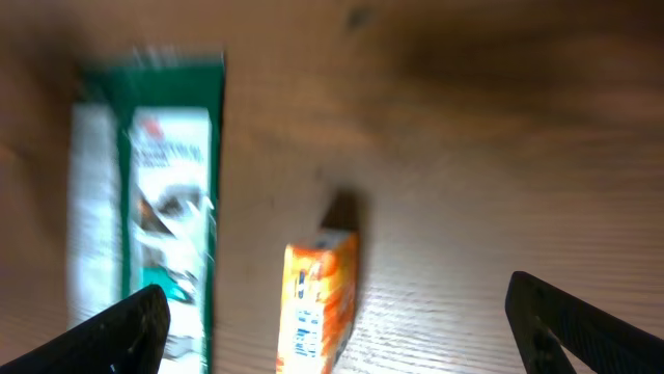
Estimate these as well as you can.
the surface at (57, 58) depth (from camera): 0.277 m
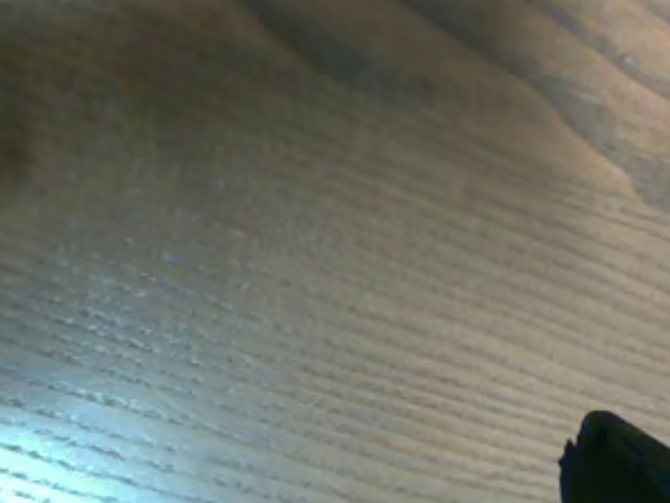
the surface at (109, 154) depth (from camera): 0.136 m
